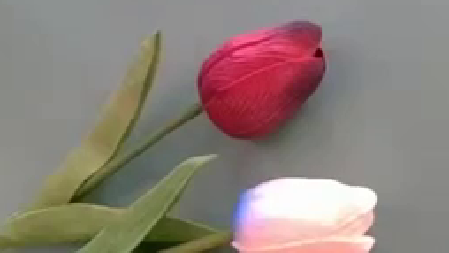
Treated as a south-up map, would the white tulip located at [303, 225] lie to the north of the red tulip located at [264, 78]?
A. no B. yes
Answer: B
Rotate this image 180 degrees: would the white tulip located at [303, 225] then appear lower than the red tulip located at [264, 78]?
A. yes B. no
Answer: B
